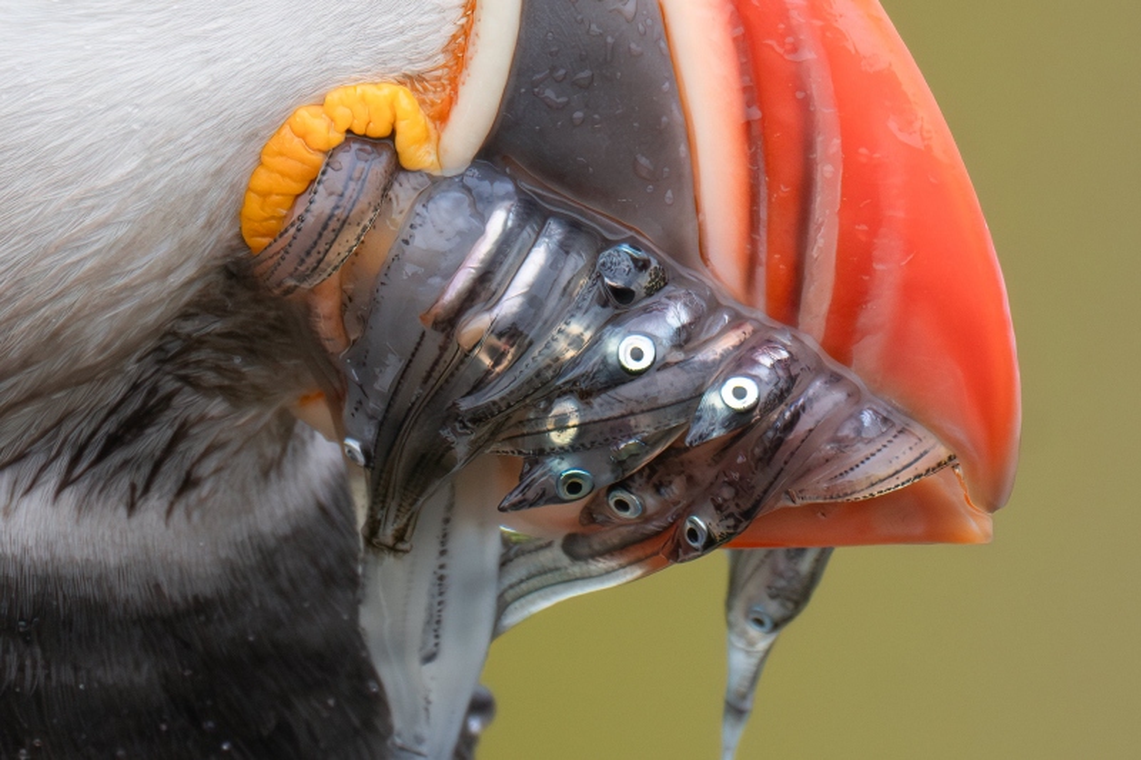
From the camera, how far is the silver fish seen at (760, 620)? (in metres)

0.113

